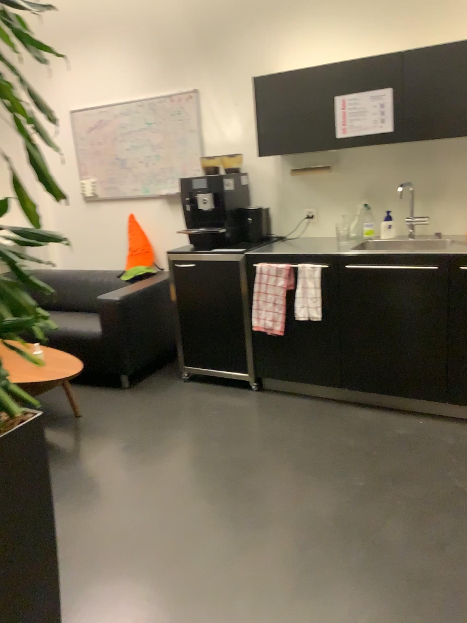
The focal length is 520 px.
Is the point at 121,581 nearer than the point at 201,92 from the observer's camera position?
Yes

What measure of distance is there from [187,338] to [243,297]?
0.58 metres

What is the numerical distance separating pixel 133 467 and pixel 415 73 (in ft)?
7.97

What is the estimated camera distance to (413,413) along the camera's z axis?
2.82m

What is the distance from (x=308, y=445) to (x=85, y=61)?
10.8 feet

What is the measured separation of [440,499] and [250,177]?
2317 mm

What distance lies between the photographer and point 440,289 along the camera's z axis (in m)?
2.59

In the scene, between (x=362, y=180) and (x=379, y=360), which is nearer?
(x=379, y=360)

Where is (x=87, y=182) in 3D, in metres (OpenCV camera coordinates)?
(-1.18, -0.99, 4.22)

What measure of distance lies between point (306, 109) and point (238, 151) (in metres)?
0.76

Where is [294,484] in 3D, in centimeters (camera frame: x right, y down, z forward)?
(27, 79, 229)

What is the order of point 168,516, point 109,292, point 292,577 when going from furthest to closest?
point 109,292 → point 168,516 → point 292,577

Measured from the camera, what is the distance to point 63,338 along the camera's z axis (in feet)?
11.8

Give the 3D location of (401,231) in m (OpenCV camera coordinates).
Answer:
(1.04, -0.45, 3.18)

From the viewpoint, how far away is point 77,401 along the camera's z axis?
11.0ft

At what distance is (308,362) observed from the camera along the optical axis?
3.06m

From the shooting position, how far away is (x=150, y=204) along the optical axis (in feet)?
13.1

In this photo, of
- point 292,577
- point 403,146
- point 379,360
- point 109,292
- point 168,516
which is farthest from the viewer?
point 109,292

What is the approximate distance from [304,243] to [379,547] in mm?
1968

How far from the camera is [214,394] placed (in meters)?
3.33

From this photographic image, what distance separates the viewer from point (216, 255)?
3.17m

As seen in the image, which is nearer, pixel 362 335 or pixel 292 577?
pixel 292 577

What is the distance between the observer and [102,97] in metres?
3.96
